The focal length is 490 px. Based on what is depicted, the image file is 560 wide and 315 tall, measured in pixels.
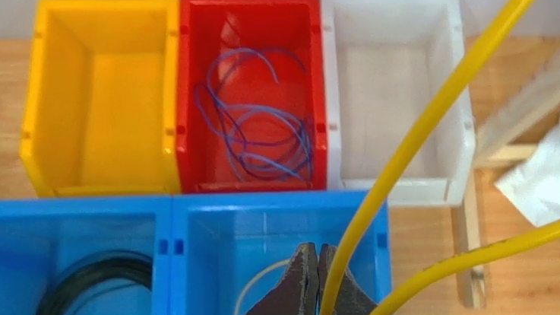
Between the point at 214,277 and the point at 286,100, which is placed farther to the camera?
the point at 286,100

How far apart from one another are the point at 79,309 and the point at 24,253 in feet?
0.224

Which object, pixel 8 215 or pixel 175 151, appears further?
pixel 175 151

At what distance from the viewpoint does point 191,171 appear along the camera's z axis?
41.8cm

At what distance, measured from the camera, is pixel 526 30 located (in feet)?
1.619

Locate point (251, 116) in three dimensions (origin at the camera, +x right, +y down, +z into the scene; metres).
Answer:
(-0.027, -0.038, 0.486)

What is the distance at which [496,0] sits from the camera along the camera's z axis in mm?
449

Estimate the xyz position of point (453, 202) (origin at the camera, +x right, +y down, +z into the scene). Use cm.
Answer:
(15.4, 4.0, 42.3)

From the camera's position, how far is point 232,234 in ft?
1.429

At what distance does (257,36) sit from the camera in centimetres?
48.4

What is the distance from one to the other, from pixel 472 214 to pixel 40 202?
1.139ft

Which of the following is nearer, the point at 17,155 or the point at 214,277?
the point at 214,277

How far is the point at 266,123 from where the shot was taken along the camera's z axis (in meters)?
0.483

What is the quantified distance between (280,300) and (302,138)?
0.381m

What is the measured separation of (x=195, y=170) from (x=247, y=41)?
0.142 m

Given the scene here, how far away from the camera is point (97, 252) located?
0.453 m

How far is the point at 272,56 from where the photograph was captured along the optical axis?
50.3 centimetres
